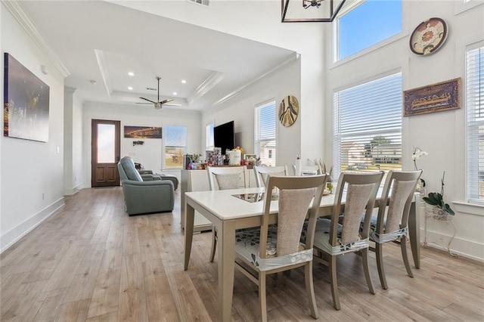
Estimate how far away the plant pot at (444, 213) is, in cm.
271.8
